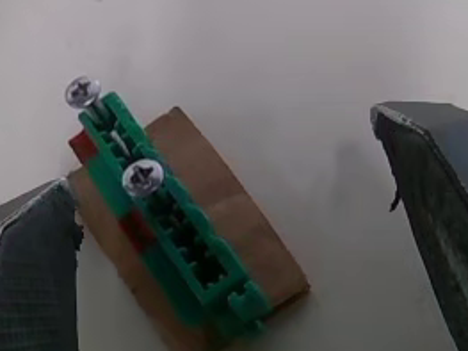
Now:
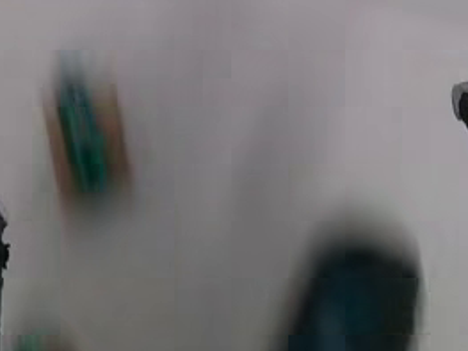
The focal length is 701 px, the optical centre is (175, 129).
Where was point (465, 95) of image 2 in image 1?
on the gripper
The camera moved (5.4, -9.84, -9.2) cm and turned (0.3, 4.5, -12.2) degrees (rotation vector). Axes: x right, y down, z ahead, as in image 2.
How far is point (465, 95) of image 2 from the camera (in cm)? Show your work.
Match in image 1: it moves with the camera, so can't triangulate
Estimated depth ≈ 10.2 cm
